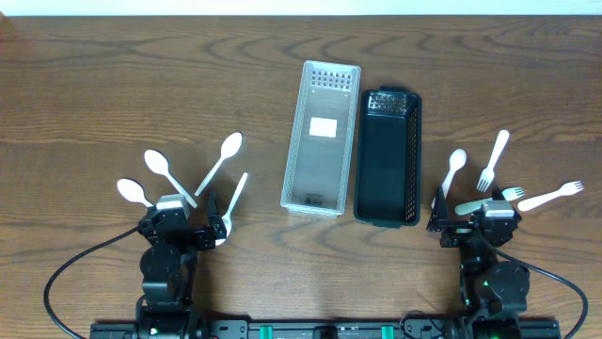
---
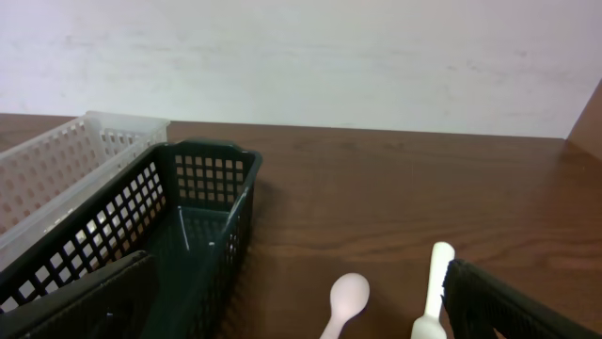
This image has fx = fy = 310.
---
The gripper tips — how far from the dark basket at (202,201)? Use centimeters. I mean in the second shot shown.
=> About 29.9cm.
